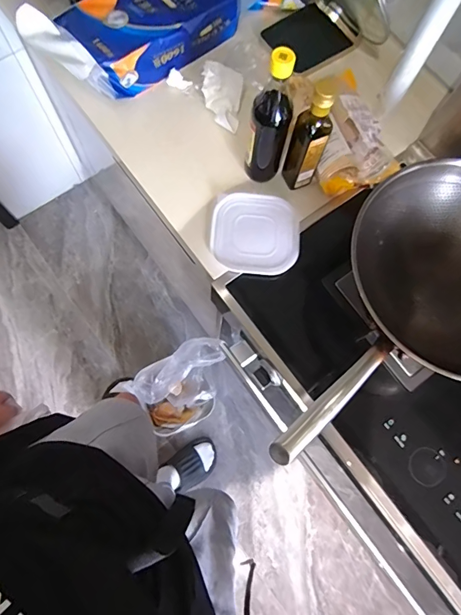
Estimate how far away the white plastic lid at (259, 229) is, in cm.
72.4
